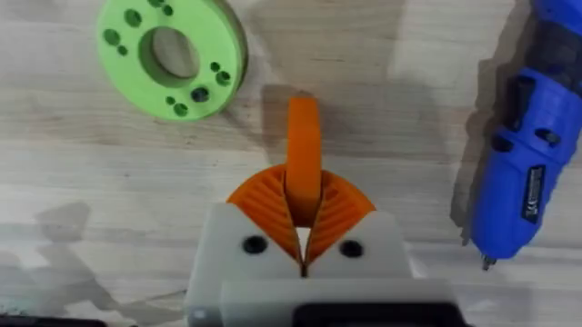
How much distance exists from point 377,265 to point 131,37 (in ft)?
0.614

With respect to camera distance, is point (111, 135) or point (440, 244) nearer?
point (111, 135)

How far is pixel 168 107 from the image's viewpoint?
0.223 m

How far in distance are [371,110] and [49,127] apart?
24.6cm

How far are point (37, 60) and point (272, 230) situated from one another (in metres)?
0.202

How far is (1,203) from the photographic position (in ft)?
0.986

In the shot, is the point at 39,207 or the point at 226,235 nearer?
the point at 226,235

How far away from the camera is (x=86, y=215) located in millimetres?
306

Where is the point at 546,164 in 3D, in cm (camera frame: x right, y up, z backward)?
(16.3, -0.4, -21.6)

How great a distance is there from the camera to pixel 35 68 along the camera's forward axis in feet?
0.760

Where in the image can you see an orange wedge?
(303, 149)

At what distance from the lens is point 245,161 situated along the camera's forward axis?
269 millimetres

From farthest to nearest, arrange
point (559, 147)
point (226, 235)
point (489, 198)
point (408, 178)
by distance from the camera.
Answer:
1. point (408, 178)
2. point (489, 198)
3. point (559, 147)
4. point (226, 235)

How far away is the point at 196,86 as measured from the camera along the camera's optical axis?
0.708 ft

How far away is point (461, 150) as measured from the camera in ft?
0.850

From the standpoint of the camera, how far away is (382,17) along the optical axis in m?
0.209

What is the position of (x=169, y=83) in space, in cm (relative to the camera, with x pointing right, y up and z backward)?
(-8.3, 5.0, -22.0)

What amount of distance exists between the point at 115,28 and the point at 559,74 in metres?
0.259
